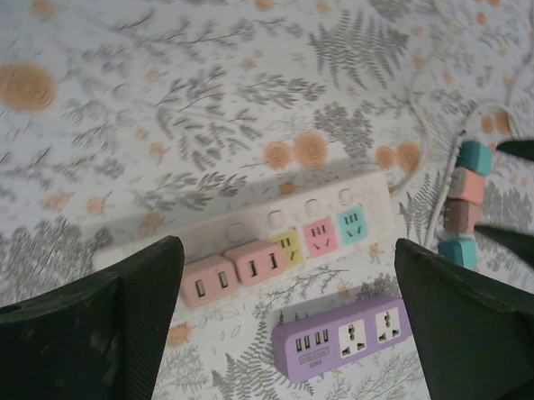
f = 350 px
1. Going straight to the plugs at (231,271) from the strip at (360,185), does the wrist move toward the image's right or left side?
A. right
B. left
B
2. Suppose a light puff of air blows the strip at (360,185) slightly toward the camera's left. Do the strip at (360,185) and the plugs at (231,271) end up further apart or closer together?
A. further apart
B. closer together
B
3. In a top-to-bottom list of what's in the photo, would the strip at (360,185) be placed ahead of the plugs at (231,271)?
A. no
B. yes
B
